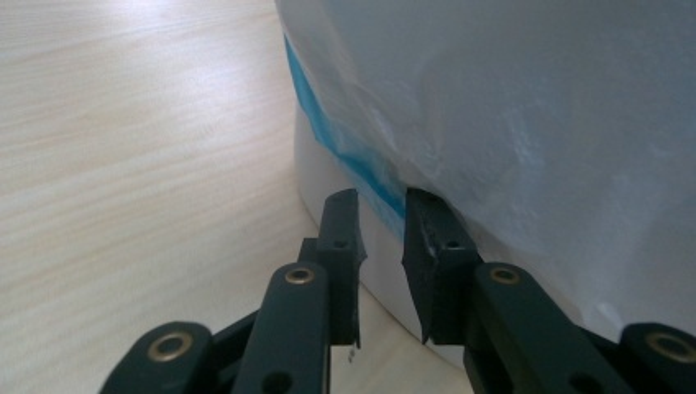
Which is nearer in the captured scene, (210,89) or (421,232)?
(421,232)

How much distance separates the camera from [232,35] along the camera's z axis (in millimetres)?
292

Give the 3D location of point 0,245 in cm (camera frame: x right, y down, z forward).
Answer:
(-15.0, 2.1, 15.2)

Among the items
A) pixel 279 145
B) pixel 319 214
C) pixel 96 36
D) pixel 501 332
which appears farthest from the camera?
pixel 96 36

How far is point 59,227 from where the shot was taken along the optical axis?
16.2cm

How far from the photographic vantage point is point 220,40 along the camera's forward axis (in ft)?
0.93

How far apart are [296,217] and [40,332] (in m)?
0.11

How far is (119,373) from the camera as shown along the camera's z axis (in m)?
0.05

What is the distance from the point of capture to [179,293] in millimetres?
155

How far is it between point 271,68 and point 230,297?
184mm

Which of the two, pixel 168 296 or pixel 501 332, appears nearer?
pixel 501 332

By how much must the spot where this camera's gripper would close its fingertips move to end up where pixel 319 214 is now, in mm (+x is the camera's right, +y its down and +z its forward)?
(-24, 1, 69)

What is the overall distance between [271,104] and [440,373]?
0.631 ft

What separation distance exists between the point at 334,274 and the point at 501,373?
3.8 centimetres

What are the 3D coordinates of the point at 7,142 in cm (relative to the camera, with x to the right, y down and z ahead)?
(-17.8, -2.9, 18.5)

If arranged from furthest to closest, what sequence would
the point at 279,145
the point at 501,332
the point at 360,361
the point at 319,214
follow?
the point at 279,145, the point at 319,214, the point at 360,361, the point at 501,332

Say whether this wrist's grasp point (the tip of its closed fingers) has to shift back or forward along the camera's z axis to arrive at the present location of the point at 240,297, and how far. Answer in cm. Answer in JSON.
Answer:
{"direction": "forward", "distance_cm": 4.6}

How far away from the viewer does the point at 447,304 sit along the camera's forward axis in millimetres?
80

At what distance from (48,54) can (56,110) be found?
0.196 feet

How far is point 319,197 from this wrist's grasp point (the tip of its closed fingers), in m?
0.07

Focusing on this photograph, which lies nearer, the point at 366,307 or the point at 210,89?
the point at 366,307

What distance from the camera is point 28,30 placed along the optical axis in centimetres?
24.6

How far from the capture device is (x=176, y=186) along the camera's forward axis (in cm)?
18.9

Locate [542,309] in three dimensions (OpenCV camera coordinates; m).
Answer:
(0.034, 0.020, 0.062)

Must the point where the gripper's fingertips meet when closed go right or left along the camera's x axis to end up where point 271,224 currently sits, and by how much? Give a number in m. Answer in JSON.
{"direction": "left", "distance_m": 0.050}

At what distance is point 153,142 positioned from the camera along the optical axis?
0.672 feet

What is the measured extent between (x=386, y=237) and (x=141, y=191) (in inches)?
5.12
